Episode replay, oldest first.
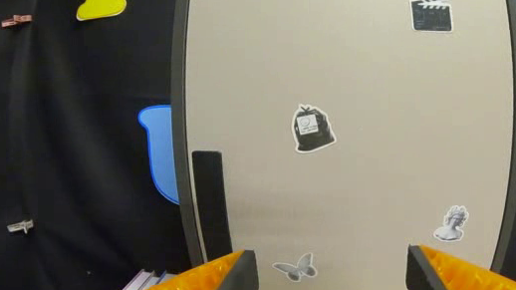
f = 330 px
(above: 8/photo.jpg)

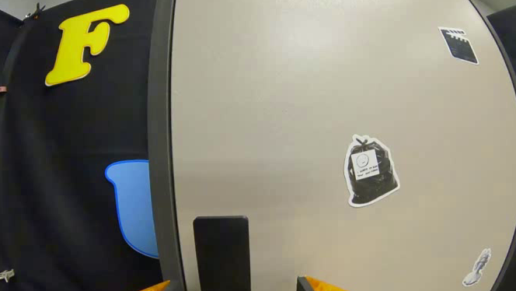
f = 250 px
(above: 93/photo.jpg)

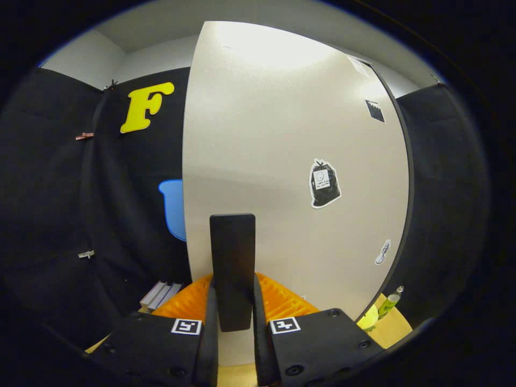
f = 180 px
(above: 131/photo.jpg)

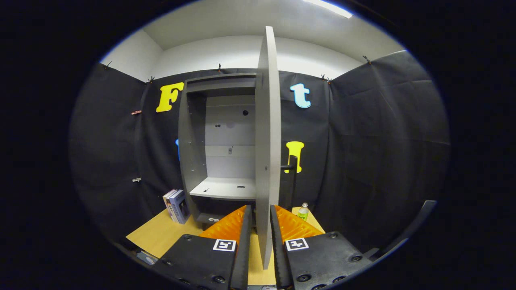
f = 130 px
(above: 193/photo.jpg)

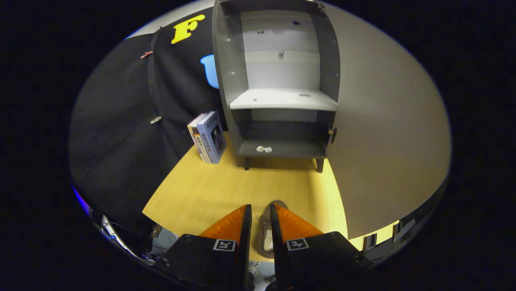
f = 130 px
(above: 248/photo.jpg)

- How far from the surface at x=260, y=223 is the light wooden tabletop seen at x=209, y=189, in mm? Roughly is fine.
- 258 mm
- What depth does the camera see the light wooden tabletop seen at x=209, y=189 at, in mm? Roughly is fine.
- 487 mm
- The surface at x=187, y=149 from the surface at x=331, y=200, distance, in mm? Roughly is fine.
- 1041 mm
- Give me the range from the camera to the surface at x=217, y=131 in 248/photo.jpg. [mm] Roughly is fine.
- 608 mm
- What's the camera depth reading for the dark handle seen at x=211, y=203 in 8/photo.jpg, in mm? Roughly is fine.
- 361 mm
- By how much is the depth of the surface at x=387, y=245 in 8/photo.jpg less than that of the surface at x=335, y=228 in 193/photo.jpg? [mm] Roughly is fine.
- 482 mm
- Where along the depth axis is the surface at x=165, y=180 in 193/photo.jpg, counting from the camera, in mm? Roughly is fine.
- 860 mm
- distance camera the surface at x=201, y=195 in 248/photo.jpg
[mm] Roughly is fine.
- 466 mm
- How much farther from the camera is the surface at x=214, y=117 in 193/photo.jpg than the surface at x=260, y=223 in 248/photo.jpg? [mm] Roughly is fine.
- 419 mm
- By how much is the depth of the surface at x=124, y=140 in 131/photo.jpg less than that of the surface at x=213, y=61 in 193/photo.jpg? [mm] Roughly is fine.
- 252 mm
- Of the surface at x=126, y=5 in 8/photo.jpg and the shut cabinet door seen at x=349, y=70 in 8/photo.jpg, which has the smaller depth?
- the shut cabinet door seen at x=349, y=70 in 8/photo.jpg
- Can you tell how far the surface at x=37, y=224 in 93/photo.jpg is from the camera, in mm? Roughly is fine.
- 497 mm
